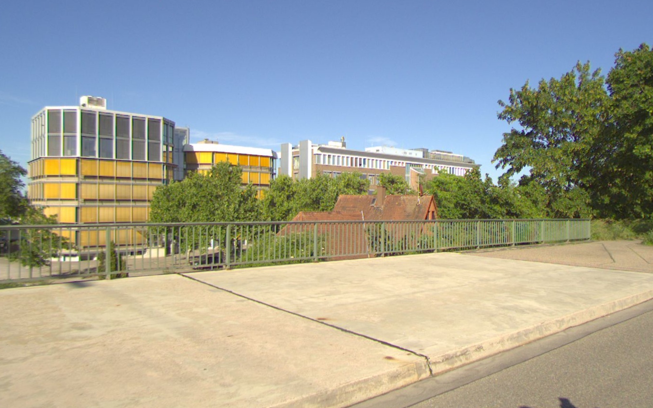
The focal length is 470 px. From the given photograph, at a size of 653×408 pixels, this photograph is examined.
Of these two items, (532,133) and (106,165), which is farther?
(106,165)

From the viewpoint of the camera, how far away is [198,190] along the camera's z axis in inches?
2282

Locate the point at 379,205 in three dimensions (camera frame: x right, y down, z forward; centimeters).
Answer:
(469, 13, 4135)

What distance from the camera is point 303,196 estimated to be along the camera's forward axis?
70.9 meters

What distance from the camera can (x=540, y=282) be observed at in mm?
8631

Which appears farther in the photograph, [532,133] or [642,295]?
[532,133]

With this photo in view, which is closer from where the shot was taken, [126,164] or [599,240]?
[599,240]

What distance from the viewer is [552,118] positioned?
1173 inches

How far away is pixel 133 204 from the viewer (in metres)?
76.8

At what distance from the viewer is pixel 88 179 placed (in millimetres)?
72520

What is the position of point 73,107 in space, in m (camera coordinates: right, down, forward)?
(-38.08, -13.98, 71.95)

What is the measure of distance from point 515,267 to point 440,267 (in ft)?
5.85

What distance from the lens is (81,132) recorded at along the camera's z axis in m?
72.4

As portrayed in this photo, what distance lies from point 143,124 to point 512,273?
77.7 metres

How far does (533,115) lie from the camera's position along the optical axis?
28641 millimetres

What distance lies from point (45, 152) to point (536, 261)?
77.6 m

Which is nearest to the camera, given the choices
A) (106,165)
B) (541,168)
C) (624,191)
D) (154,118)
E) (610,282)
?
(610,282)

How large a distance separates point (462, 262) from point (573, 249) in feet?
21.3

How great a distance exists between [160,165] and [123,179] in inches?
248

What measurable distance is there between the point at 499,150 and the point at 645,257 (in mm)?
19111

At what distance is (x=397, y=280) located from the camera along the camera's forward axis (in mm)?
8642

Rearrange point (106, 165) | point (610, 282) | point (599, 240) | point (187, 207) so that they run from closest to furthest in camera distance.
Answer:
point (610, 282)
point (599, 240)
point (187, 207)
point (106, 165)

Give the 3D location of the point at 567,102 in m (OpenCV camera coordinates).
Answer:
(14.06, -5.68, 27.34)
